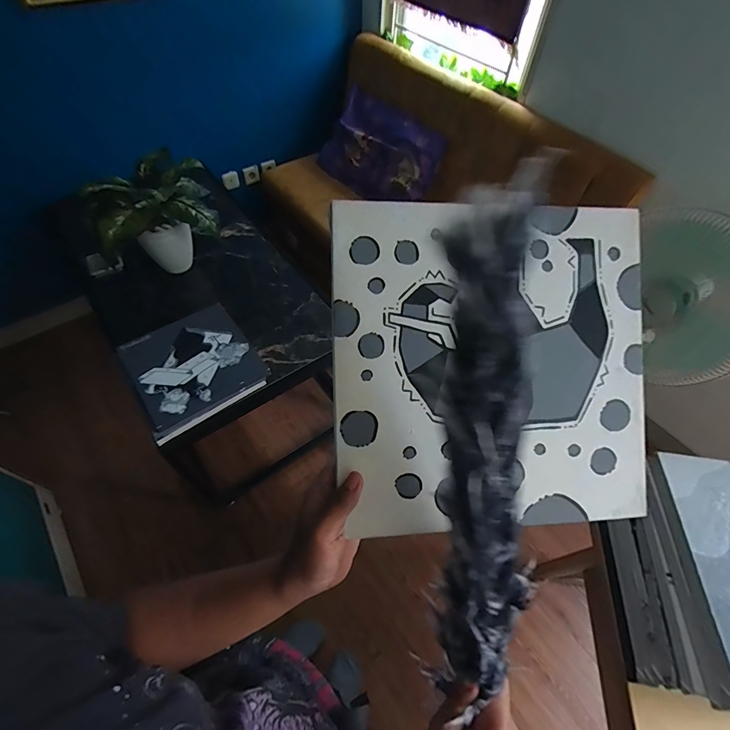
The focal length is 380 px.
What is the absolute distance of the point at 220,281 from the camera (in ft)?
4.215

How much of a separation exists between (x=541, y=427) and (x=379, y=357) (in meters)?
0.167

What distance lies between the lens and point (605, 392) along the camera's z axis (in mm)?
367

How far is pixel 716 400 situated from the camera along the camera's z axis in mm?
1331

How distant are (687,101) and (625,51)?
0.840 ft

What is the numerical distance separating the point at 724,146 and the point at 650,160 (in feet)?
0.636

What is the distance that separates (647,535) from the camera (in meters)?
0.572

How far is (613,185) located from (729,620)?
114.5 centimetres

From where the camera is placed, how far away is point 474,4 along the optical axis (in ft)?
4.547

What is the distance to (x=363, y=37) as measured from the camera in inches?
66.98

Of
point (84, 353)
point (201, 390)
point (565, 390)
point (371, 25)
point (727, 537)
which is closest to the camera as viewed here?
point (565, 390)

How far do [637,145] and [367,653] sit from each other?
1945mm

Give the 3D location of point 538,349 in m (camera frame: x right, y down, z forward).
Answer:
(0.163, -0.014, 0.359)

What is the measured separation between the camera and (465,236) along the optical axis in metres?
0.245

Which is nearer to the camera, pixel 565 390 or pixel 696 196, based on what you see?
pixel 565 390

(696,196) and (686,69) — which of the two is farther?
(696,196)

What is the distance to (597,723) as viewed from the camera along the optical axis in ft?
3.542

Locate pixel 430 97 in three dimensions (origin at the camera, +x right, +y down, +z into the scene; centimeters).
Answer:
(26.4, -107.8, 153.9)

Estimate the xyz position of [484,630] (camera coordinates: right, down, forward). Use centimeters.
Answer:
(9.3, 20.8, 29.8)

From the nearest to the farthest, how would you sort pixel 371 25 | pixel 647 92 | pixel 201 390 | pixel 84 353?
pixel 201 390, pixel 647 92, pixel 84 353, pixel 371 25

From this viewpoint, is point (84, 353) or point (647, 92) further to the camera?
point (84, 353)

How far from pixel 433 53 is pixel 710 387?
5.688 feet

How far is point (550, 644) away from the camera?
1247 mm
